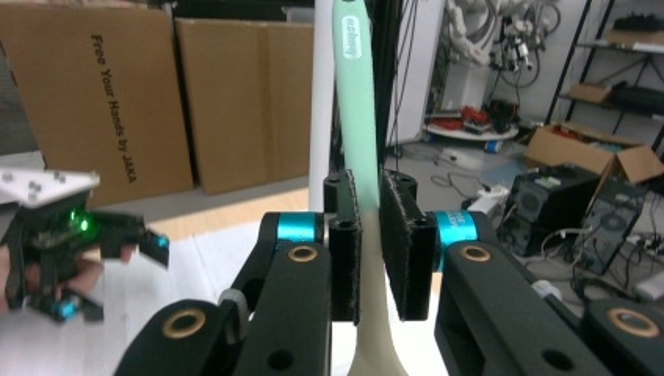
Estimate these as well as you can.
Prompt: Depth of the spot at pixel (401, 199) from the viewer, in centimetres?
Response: 8.6 cm.

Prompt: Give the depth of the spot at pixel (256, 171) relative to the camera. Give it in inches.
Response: 80.2 in.

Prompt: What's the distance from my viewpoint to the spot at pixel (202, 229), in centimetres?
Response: 58.6 cm.

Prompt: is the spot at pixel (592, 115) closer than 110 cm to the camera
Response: No.

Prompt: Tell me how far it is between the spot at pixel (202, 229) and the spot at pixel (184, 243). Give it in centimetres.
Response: 6.5 cm.

